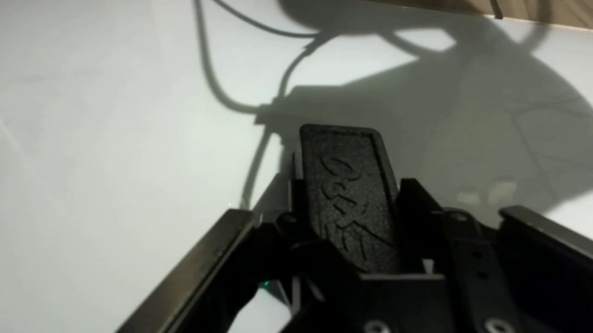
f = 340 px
Is the dark grey eraser at pixel (345,185) nearer the camera than the spot at pixel (462,244), or is it the reverse?
spot at pixel (462,244)
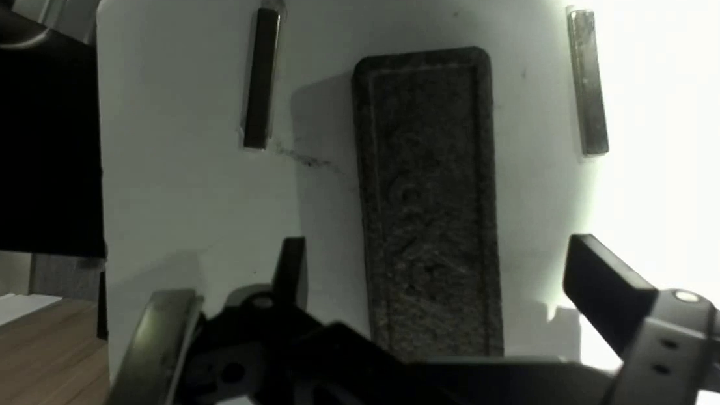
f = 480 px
Is the small white tabletop at pixel (190,191) nearer the camera than the dark grey oblong block at pixel (428,184), or is it the reverse?
dark grey oblong block
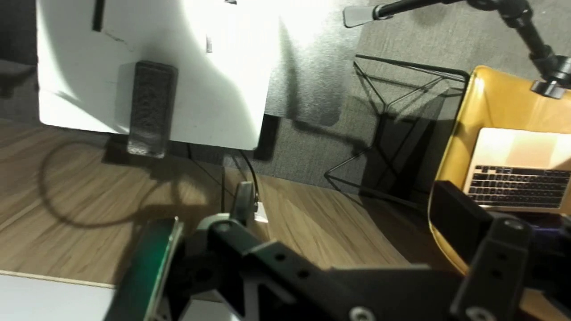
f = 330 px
Is the open laptop at pixel (517,178) nearer the camera than the black jointed stand at pixel (522,26), or is it the reverse?
black jointed stand
